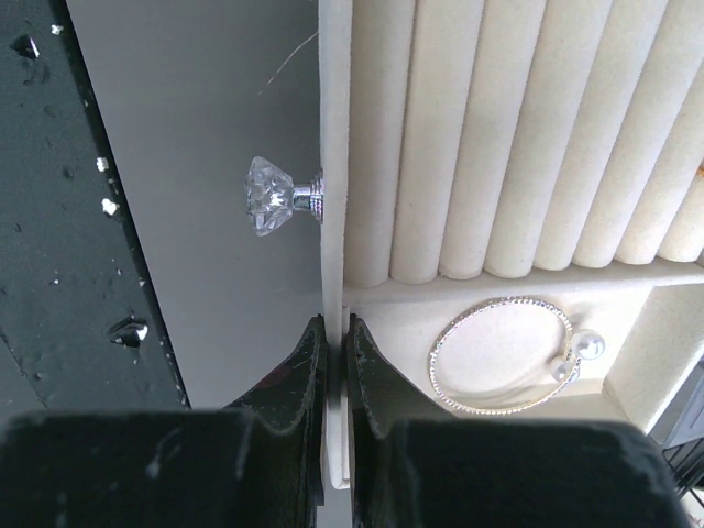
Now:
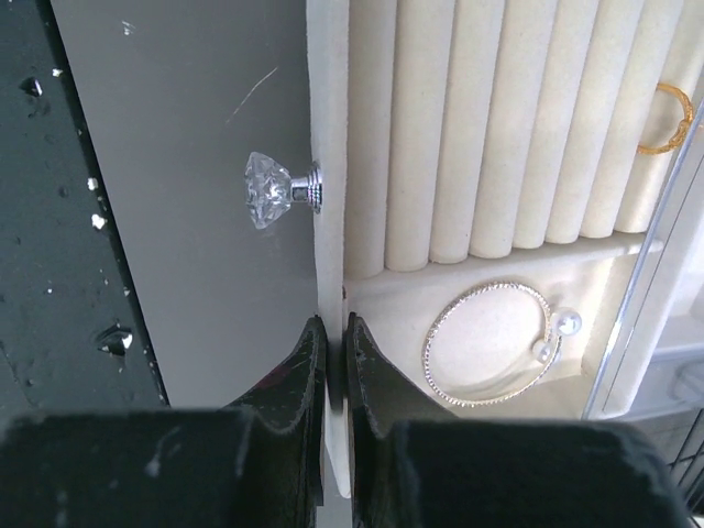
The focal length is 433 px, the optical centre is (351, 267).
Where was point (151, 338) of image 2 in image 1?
[168, 329]
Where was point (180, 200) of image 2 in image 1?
[203, 183]
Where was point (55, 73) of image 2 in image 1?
[54, 30]
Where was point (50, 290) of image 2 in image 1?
[56, 281]
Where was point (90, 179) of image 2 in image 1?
[100, 159]
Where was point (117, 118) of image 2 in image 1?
[130, 87]
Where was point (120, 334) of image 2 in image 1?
[134, 326]
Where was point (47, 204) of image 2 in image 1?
[50, 186]
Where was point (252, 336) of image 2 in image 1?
[276, 326]
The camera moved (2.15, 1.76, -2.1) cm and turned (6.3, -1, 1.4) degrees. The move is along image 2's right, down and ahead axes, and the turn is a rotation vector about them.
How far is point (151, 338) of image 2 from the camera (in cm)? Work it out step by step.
Same point in image 1: (168, 329)
Lens distortion: small
Corrected for the turn = (168, 329) rotated by (-6.3, 1, -1.4) degrees = (175, 382)
Parallax in y = 382 − 338 = 44 px
Pixels from centre = 382 − 267 = 115 px
Depth = (focal length × move down − pixels from centre × move ahead) ÷ parallax = (433 × 1.76 − 115 × (-2.1)) ÷ 44 = (762.08 − (-241.5)) ÷ 44 = 1003.58 ÷ 44 = 22.8 cm
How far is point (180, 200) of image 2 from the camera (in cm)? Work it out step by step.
Same point in image 1: (203, 183)
Lens distortion: small
Corrected for the turn = (203, 183) rotated by (-6.3, 1, -1.4) degrees = (212, 235)
Parallax in y = 235 − 200 = 35 px
Pixels from centre = 235 − 267 = -32 px
Depth = (focal length × move down − pixels from centre × move ahead) ÷ parallax = (433 × 1.76 − (-32) × (-2.1)) ÷ 35 = (762.08 − 67.2) ÷ 35 = 694.88 ÷ 35 = 19.9 cm
